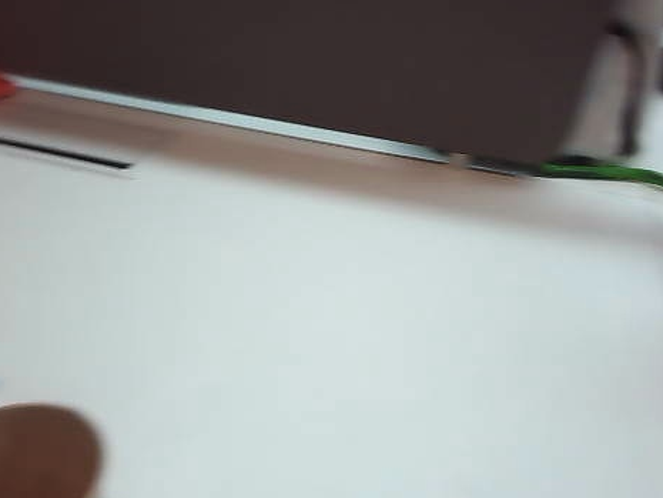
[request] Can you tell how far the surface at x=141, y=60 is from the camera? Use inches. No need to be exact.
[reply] Somewhere near 29 in.
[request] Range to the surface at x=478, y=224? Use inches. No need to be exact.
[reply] Depth: 25 in.
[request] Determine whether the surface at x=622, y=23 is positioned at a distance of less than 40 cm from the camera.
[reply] No
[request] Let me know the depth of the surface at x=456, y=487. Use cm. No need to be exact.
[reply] 38 cm or so.
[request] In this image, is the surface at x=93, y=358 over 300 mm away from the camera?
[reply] Yes
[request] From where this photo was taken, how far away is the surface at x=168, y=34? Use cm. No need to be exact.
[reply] The surface at x=168, y=34 sits about 70 cm away.
